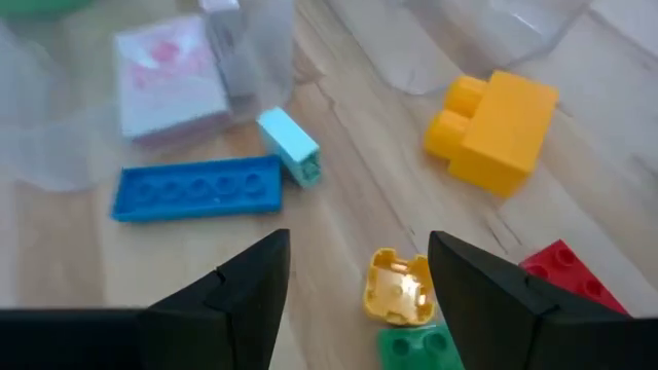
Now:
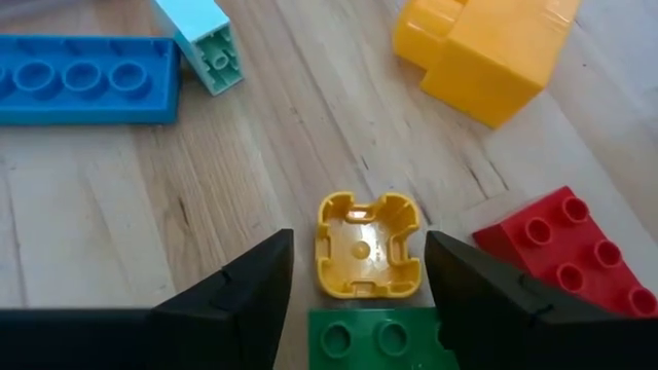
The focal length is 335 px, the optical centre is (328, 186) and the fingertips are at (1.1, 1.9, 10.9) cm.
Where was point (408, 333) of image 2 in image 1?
[447, 339]
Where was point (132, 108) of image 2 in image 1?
[257, 203]
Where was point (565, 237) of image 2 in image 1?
[560, 277]
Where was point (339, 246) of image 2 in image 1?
[383, 285]
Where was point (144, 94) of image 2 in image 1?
[262, 193]
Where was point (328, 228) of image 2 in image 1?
[376, 270]
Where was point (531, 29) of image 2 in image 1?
[518, 132]
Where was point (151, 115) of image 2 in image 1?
[268, 207]
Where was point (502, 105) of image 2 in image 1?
[507, 184]
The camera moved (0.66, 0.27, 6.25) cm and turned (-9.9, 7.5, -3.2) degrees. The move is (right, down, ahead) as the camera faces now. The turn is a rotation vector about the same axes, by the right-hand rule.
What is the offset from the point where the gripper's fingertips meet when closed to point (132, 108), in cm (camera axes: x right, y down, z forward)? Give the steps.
In image 1: (257, 203)
Lens distortion: small
Corrected for the turn = (257, 203) rotated by (9.9, -7.5, 3.2) degrees = (210, 139)
Disparity in x = 210 − 132 = 78 px
Pixels from centre = 210 − 328 = -118 px
Depth = (focal length × move right − pixels from centre × move ahead) / disparity = (335 × 0.66 − (-118) × 6.25) / 78 = (221.1 − (-737.5)) / 78 = 958.6 / 78 = 12.3 cm
Right of the camera = (x − centre x) × depth / focal length = (132 − 328) × 12.3 / 335 = -7.2 cm
Down from the camera = (y − centre y) × depth / focal length = (108 − 186) × 12.3 / 335 = -2.9 cm
From the fingertips = (right, down, depth) − fingertips = (-7.2, -2.9, 12.3) − (1.1, 1.9, 10.9) = (-8.3, -4.8, 1.4) cm
Would closing now pinch that exact spot? no
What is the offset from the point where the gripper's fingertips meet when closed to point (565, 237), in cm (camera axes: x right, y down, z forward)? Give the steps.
In image 1: (560, 277)
Lens distortion: small
Corrected for the turn = (560, 277) rotated by (9.9, -7.5, 3.2) degrees = (491, 223)
Disparity in x = 491 − 565 = -74 px
Pixels from centre = 491 − 328 = 163 px
Depth = (focal length × move right − pixels from centre × move ahead) / disparity = (335 × 0.66 − 163 × 6.25) / (-74) = (221.1 − 1018.75) / (-74) = -797.65 / (-74) = 10.8 cm
Right of the camera = (x − centre x) × depth / focal length = (565 − 328) × 10.8 / 335 = 7.6 cm
Down from the camera = (y − centre y) × depth / focal length = (237 − 186) × 10.8 / 335 = 1.6 cm
From the fingertips = (right, down, depth) − fingertips = (7.6, 1.6, 10.8) − (1.1, 1.9, 10.9) = (6.5, -0.3, -0.1) cm
Would closing now pinch that exact spot? no
